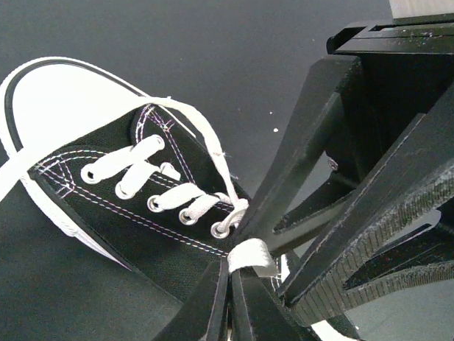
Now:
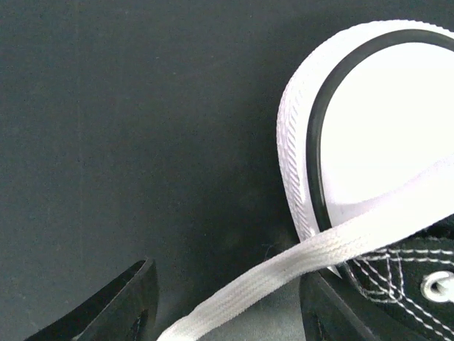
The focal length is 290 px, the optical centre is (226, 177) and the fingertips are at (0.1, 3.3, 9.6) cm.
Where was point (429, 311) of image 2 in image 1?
[93, 192]
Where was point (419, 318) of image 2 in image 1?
[88, 198]
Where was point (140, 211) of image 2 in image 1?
out of view
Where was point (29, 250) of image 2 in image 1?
out of view
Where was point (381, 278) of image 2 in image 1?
[59, 177]
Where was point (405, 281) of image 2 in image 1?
[72, 175]
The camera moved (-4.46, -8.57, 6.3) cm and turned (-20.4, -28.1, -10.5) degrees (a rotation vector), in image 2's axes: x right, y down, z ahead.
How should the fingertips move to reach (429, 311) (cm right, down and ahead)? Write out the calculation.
Match in image 1: (93, 192)
Lens distortion: small
With the camera's turn undone = (93, 192) rotated by (20.4, 28.1, 10.5) degrees = (250, 77)
Shift in y = 77 - 311 = -234 px
Pixels from centre = 77 - 177 = -100 px
Depth = (focal length × move down - pixels from centre × move ahead) / shift = (290 × (-8.57) - (-100) × 6.3) / (-234) = (-2485.3 - (-630)) / (-234) = -1855.3 / (-234) = 7.9 cm
Right of the camera = (x - centre x) × depth / focal length = (429 - 226) × 7.9 / 290 = 5.5 cm
Down from the camera = (y - centre y) × depth / focal length = (311 - 177) × 7.9 / 290 = 3.7 cm
Offset = (right, down, depth) - fingertips = (5.5, 3.7, 7.9) - (0.1, 3.3, 9.6) = (5.4, 0.4, -1.7) cm
Would closing now pinch that exact spot? no
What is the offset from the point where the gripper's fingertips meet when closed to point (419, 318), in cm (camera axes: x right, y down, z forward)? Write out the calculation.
Match in image 1: (88, 198)
Lens distortion: small
With the camera's turn undone = (88, 198) rotated by (20.4, 28.1, 10.5) degrees = (246, 82)
Shift in y = 82 - 318 = -236 px
Pixels from centre = 82 - 177 = -95 px
Depth = (focal length × move down - pixels from centre × move ahead) / shift = (290 × (-8.57) - (-95) × 6.3) / (-236) = (-2485.3 - (-598.5)) / (-236) = -1886.8 / (-236) = 8.0 cm
Right of the camera = (x - centre x) × depth / focal length = (419 - 226) × 8.0 / 290 = 5.3 cm
Down from the camera = (y - centre y) × depth / focal length = (318 - 177) × 8.0 / 290 = 3.9 cm
Offset = (right, down, depth) - fingertips = (5.3, 3.9, 8.0) - (0.1, 3.3, 9.6) = (5.2, 0.6, -1.6) cm
Would closing now pinch that exact spot? no
